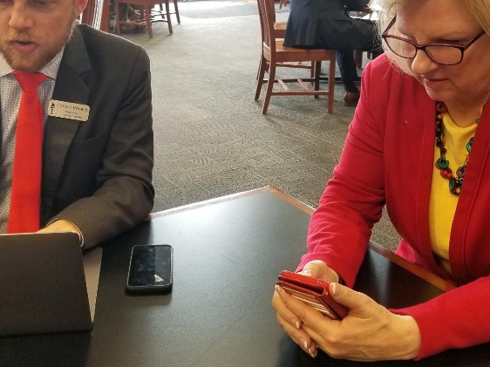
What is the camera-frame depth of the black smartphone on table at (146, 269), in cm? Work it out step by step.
Edges: (149, 244), (149, 295)
True span across the line of sight: about 8.1 cm
Span in pixels = 295 - 244 = 51 px
Focal length: about 640 px
Depth = focal length * true span / span in pixels = 640 * 8.1 / 51 = 101.6 cm
